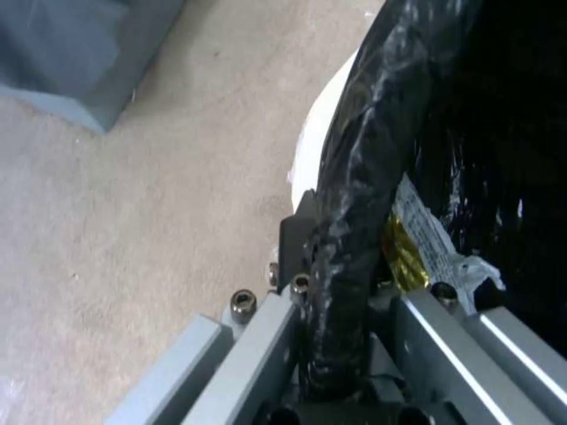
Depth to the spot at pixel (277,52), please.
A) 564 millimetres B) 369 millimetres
A
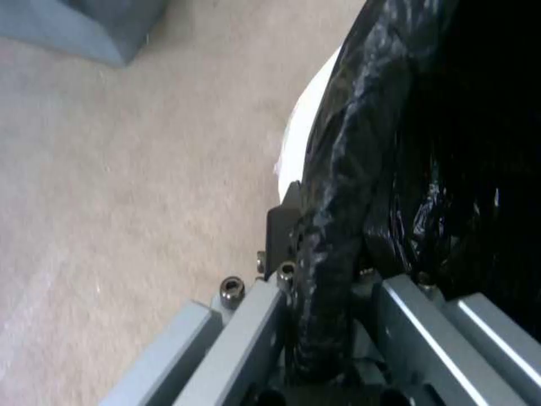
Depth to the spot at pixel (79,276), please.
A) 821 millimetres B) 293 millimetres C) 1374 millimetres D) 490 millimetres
D
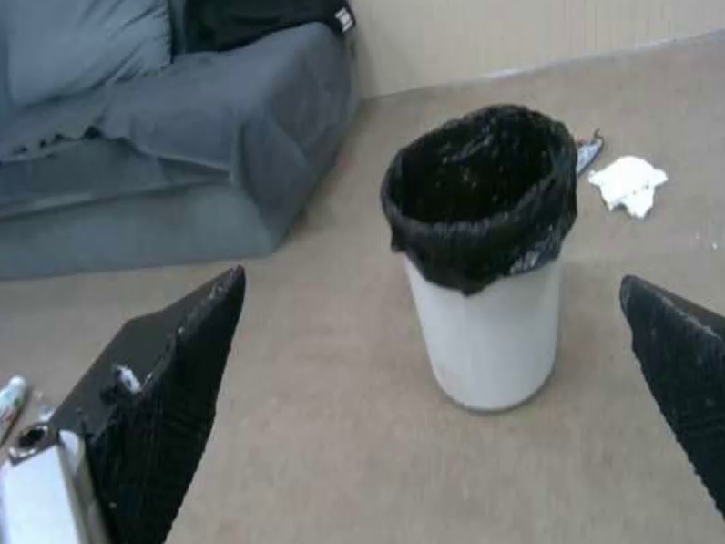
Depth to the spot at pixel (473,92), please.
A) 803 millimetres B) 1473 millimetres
B
